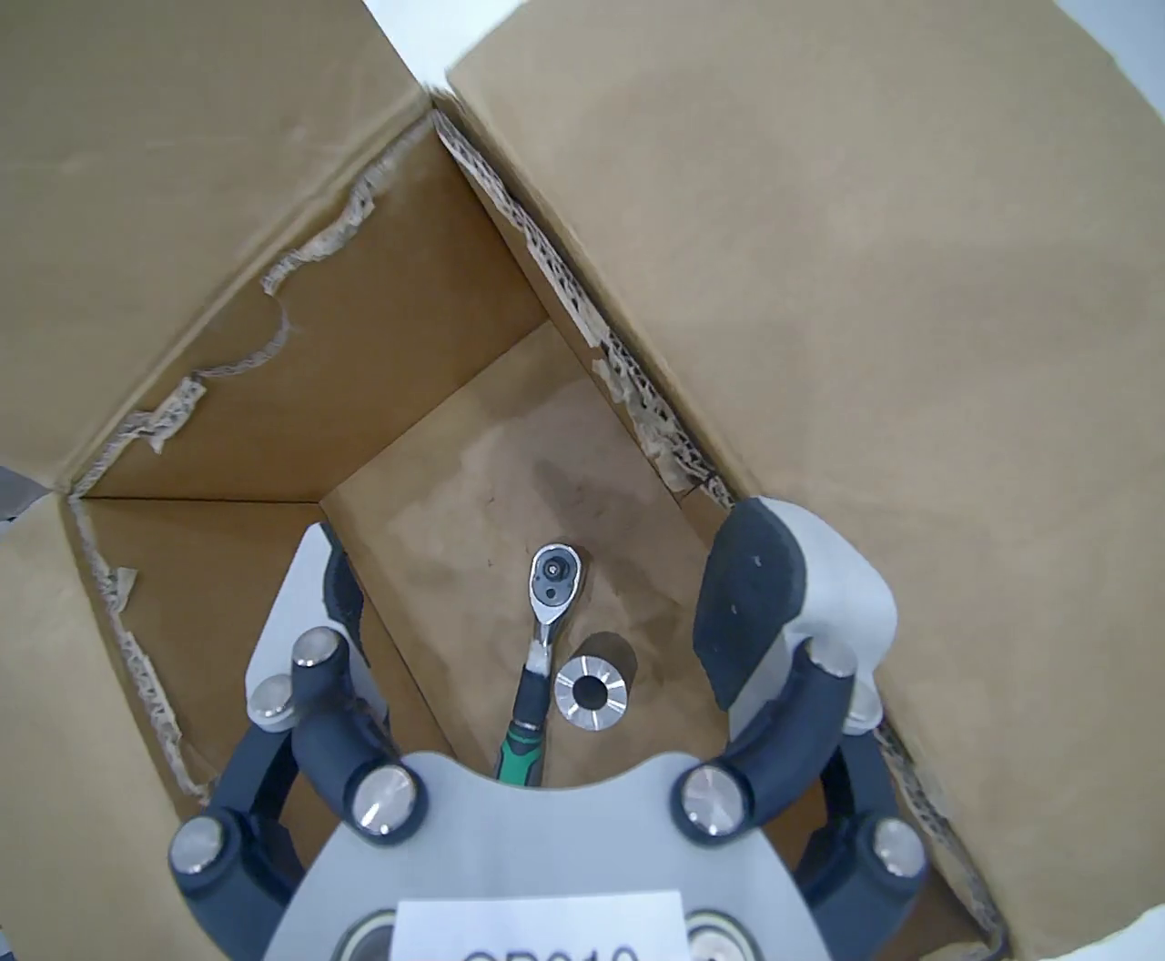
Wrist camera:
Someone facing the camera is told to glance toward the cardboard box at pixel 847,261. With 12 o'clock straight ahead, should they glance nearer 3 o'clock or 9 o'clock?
9 o'clock.

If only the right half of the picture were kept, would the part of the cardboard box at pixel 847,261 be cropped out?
No.

